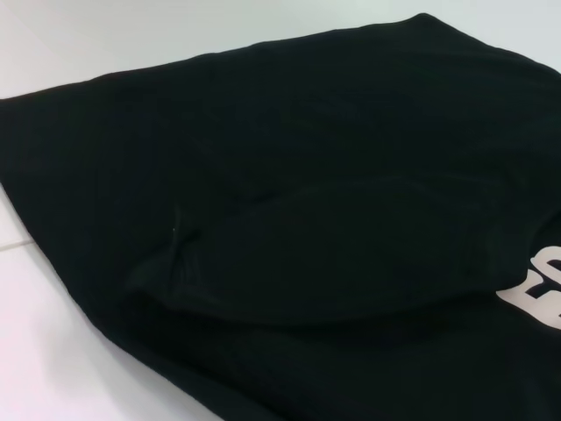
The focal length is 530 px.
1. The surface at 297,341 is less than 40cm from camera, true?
Yes
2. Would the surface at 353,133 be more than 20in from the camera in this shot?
No
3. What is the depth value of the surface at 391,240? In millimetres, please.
Roughly 306mm
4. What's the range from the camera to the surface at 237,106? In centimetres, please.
Roughly 42.9cm
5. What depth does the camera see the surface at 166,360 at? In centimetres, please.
Roughly 23.9cm
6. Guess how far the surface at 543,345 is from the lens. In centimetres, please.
Roughly 26.4cm
